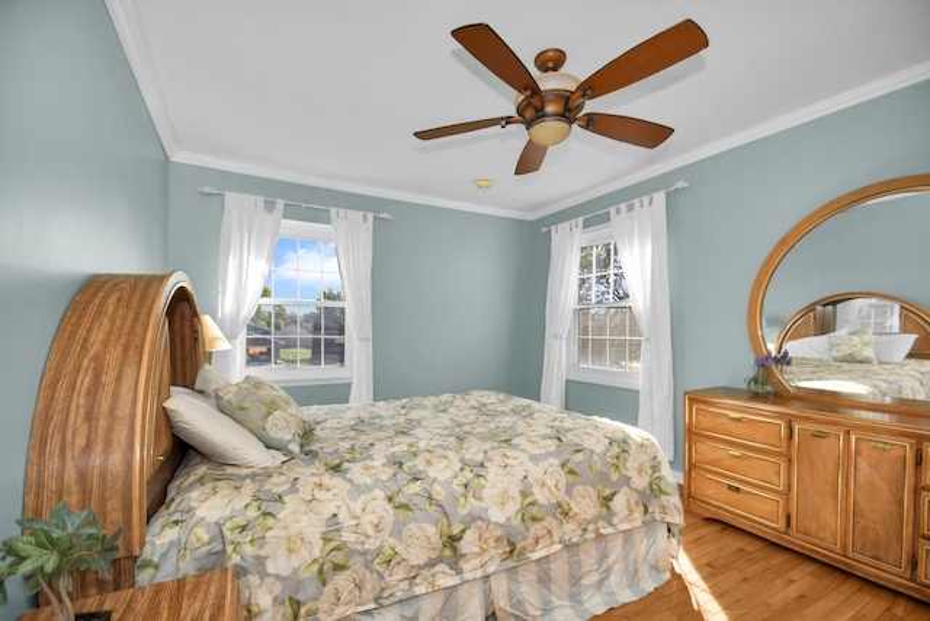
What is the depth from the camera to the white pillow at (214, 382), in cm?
192.5
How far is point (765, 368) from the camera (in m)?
2.824
